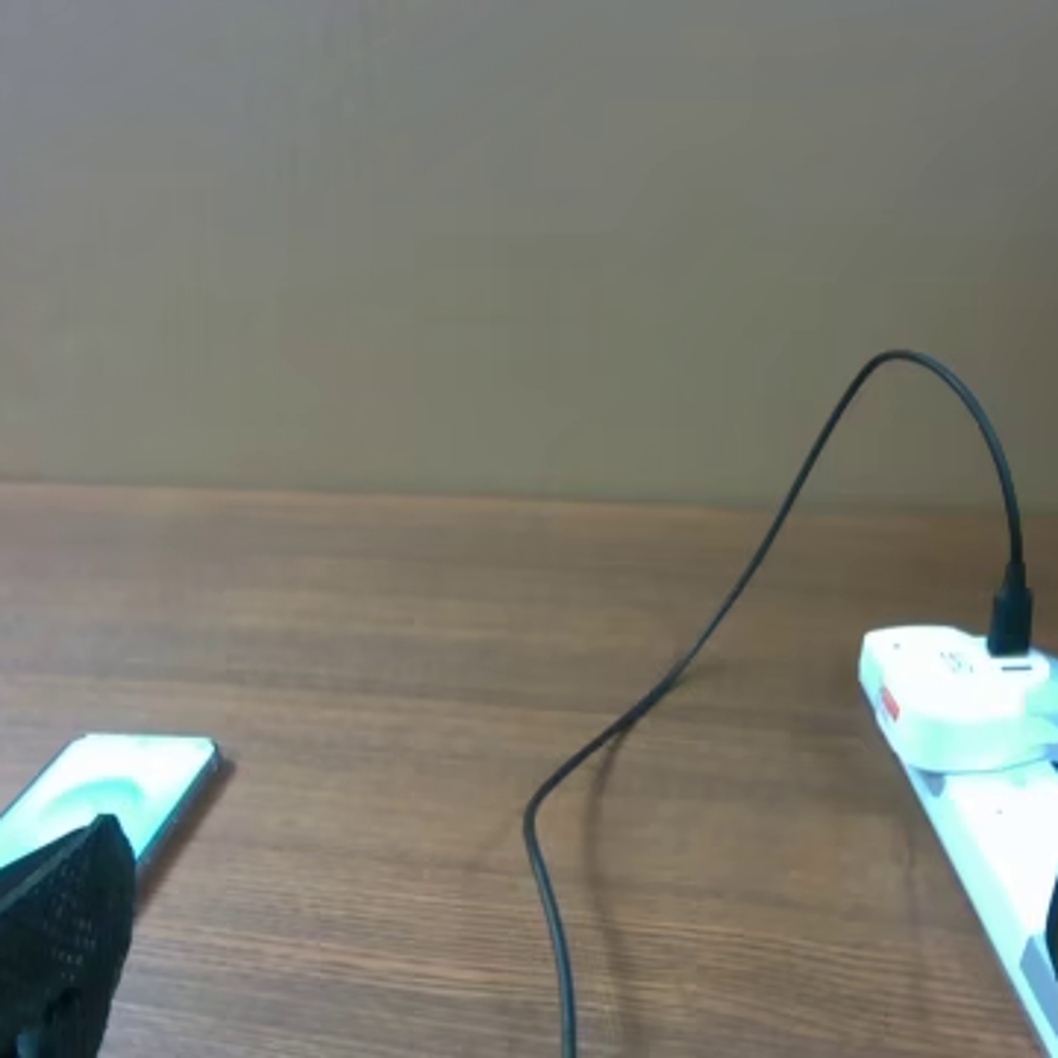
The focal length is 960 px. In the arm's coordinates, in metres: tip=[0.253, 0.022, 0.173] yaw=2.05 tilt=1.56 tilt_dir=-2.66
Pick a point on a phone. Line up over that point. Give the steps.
Phone: at (136, 777)
Spot straight below the gripper: below the picture
Error right in the picture: about -0.188 m
Error up in the picture: about 0.232 m
Picture right, in the arm's axes = (cos(yaw), sin(yaw)) = (cos(2.05), sin(2.05)) = (-0.461, 0.887)
Picture up, in the arm's axes = (-sin(yaw), cos(yaw)) = (-0.887, -0.461)
Move = error right * picture right + error up * picture up = -0.188 * (-0.461, 0.887) + 0.232 * (-0.887, -0.461) = (-0.119, -0.274) m
Goal = tip + move = (0.253, 0.022) + (-0.119, -0.274) = (0.134, -0.252) m
Distance to move = sqrt((-0.119)^2 + (-0.274)^2) = 0.299 m
Already lined up (within 0.02 m)? 0.299 >= 0.02, so no
